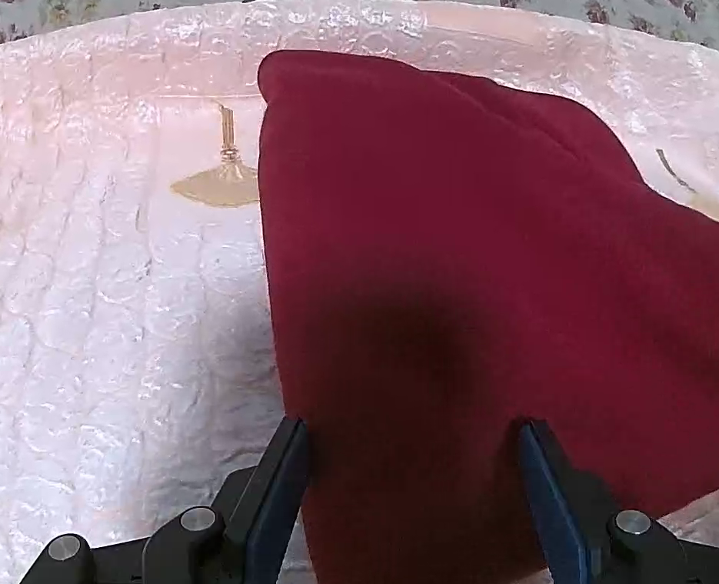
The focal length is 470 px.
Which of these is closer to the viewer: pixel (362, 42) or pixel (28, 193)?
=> I'd say pixel (28, 193).
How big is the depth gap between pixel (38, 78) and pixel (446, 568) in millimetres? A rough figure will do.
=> Pixel (38, 78) is 146 mm farther back.
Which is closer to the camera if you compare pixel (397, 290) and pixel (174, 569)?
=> Closer: pixel (174, 569)
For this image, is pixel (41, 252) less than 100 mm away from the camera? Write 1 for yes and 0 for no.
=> 0
